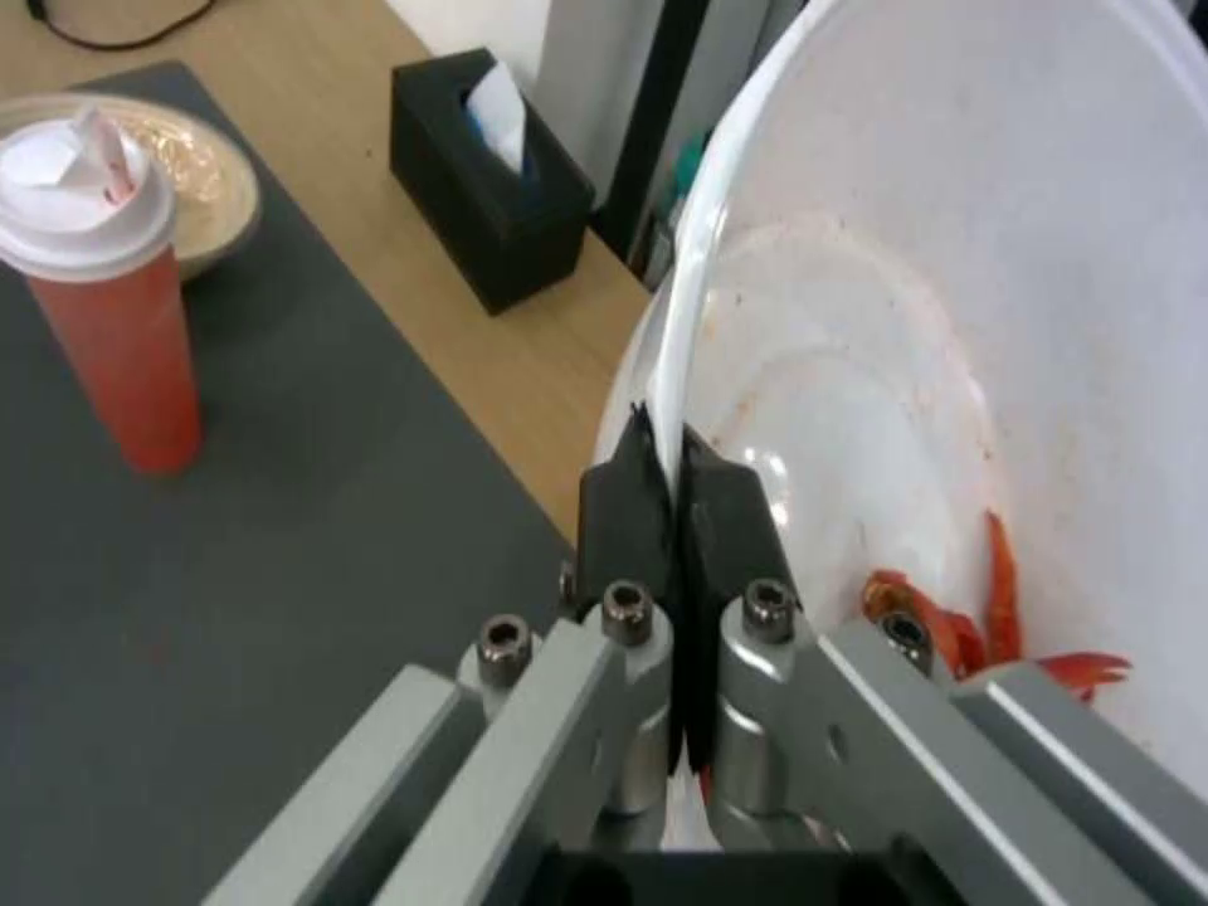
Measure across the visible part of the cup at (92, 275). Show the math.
True span ~ 18.7 cm
Edges: (75, 121), (111, 434)
Span in the image = sqrt((111 - 75)**2 + (434 - 121)**2) = 315 px
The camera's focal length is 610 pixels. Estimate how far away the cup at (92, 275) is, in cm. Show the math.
Depth = focal length * true span / span in the image = 610 * 18.7 / 315 = 36.2 cm
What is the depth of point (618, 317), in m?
0.713
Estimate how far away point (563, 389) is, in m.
0.640
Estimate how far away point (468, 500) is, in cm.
54.9
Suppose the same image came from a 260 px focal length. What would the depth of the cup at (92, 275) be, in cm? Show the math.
Depth = focal length * true span / span in the image = 260 * 18.7 / 315 = 15.4 cm
